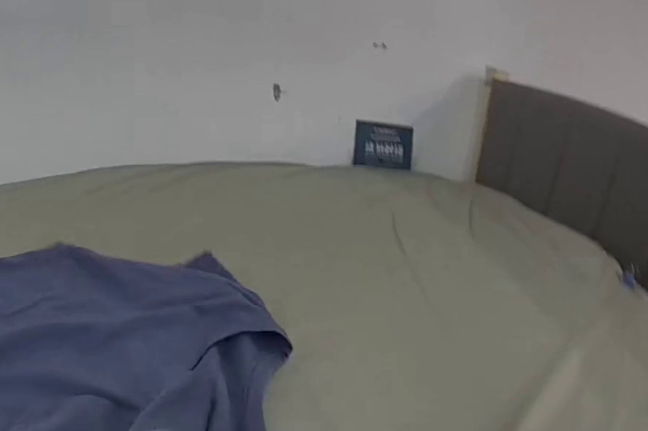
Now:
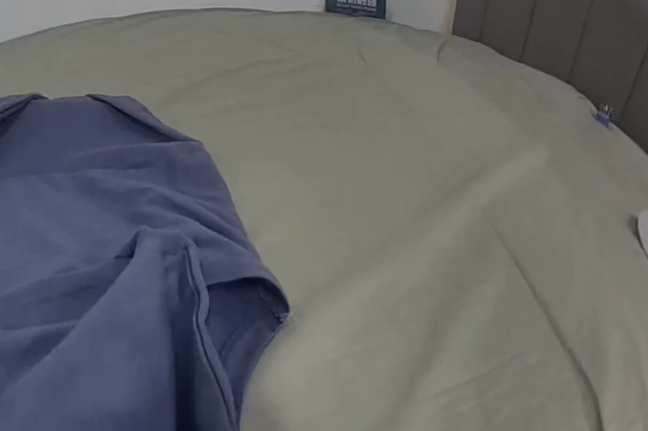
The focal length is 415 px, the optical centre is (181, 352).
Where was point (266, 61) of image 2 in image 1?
[307, 256]
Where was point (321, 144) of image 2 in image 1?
[369, 395]
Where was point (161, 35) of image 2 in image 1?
[197, 204]
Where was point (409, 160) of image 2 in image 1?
[453, 407]
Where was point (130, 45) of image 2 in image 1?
[167, 218]
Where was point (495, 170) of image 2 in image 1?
[534, 400]
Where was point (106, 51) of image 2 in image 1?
[143, 224]
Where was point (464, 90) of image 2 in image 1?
[500, 277]
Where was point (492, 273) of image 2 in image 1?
out of view
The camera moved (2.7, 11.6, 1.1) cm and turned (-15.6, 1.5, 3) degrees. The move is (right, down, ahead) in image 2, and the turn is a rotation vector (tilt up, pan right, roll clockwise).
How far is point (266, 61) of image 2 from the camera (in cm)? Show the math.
In image 1: (307, 256)
Lens distortion: too large to triangulate
Depth ≈ 44.6 cm
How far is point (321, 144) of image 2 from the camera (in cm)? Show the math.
In image 1: (369, 395)
Lens distortion: too large to triangulate
Depth ≈ 30.9 cm
